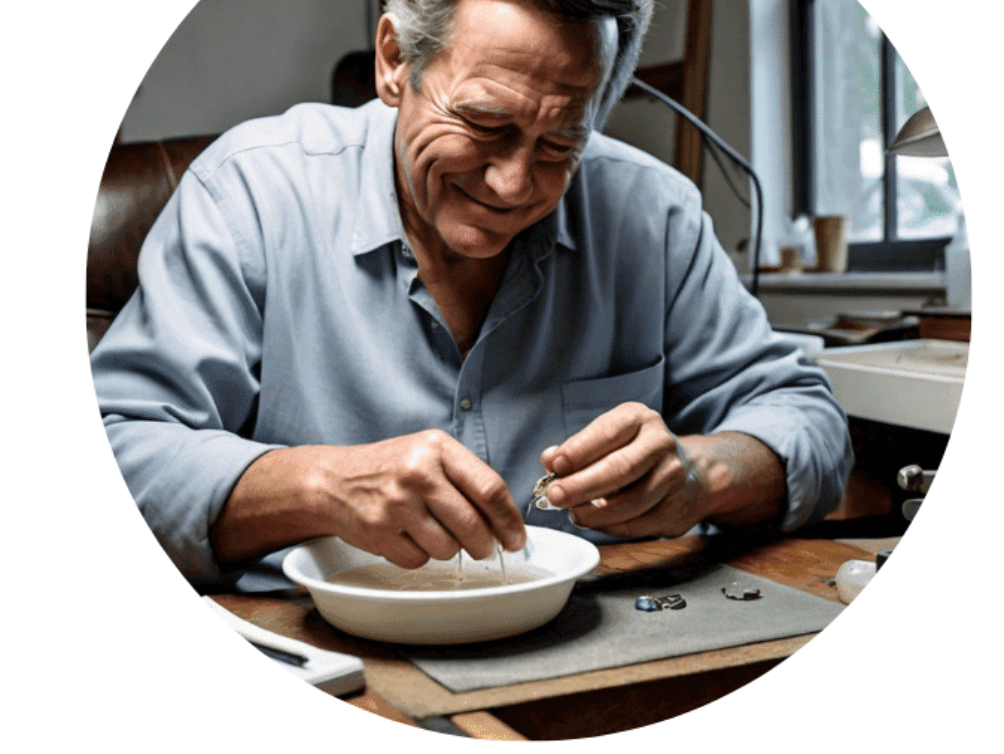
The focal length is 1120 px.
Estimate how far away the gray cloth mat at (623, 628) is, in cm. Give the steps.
Edges: (411, 662), (813, 595)
True size ≈ 25.7 cm
Size in the image = sqrt((813 - 411)^2 + (662 - 595)^2) = 408 px
Depth = focal length * true size / size in the image = 1120 * 25.7 / 408 = 70.5 cm
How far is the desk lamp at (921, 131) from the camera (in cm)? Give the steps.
Edges: (888, 151), (947, 151)
True size ≈ 4.8 cm
Size in the image = 947 - 888 = 59 px
Depth = focal length * true size / size in the image = 1120 * 4.8 / 59 = 91.1 cm
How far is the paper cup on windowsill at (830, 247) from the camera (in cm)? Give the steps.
Edges: (830, 215), (830, 272)
True size ≈ 9.5 cm
Size in the image = 272 - 215 = 57 px
Depth = focal length * true size / size in the image = 1120 * 9.5 / 57 = 186.7 cm
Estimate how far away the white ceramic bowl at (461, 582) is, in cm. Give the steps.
Edges: (287, 576), (600, 558)
True size ≈ 18.7 cm
Size in the image = sqrt((600 - 287)^2 + (576 - 558)^2) = 314 px
Depth = focal length * true size / size in the image = 1120 * 18.7 / 314 = 66.7 cm
